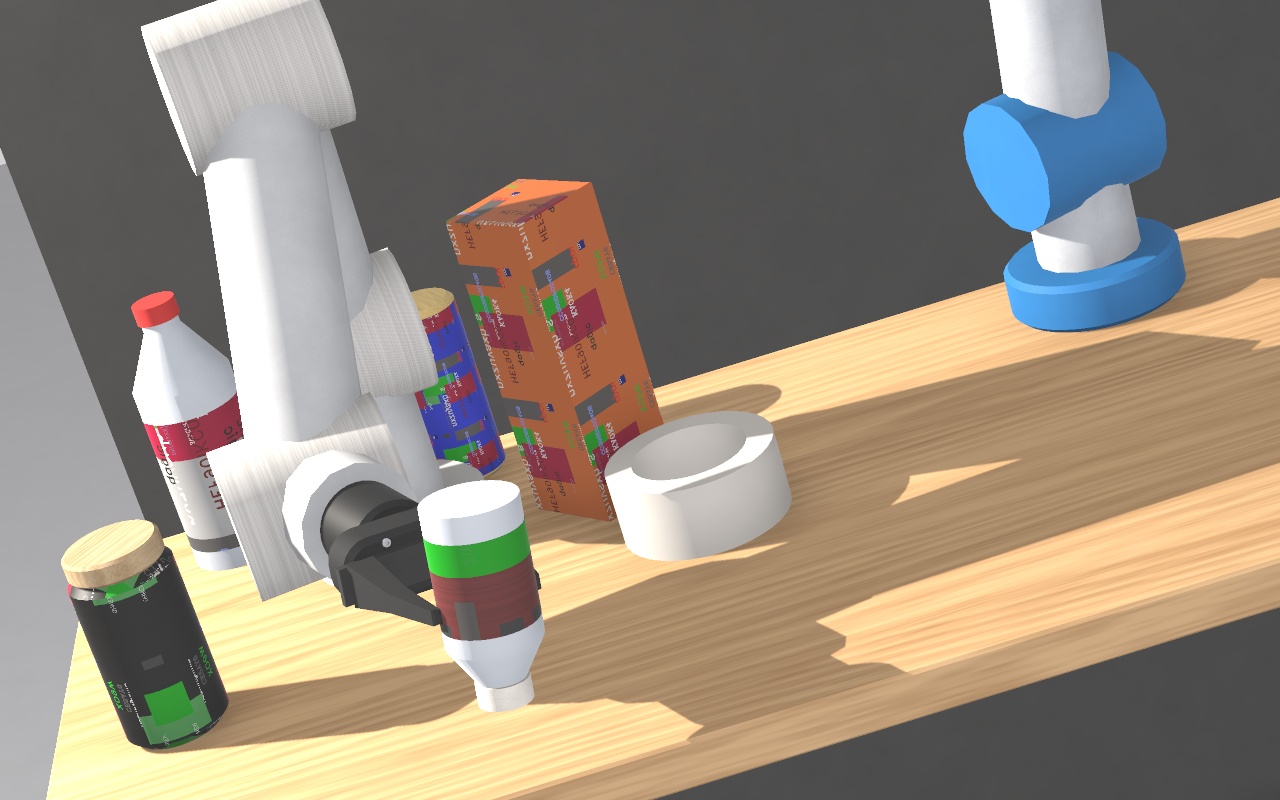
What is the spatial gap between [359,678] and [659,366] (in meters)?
0.669

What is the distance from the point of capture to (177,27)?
5.170 feet

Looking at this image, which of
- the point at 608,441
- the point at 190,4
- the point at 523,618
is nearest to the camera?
the point at 523,618

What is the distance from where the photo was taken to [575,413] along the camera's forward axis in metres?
1.694

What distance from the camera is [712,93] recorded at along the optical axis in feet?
7.046

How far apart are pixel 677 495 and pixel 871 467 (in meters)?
0.143

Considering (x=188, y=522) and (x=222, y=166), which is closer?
(x=222, y=166)

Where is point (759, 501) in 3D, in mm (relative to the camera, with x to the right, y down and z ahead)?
(75, 63, 1641)

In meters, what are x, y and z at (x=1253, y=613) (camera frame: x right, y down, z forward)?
(0.339, 0.118, 1.453)

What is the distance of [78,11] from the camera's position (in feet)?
6.768

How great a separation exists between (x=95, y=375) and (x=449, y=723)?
75.2 cm

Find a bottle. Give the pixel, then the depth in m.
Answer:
(188, 423), 1.781 m

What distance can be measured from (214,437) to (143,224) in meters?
0.397

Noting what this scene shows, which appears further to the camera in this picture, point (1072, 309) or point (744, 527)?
point (1072, 309)

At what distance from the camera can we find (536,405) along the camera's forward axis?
1.719 metres

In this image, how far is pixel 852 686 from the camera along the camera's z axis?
4.741 feet

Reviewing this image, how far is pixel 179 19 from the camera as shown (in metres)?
1.583

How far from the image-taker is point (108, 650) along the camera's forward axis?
5.161 ft
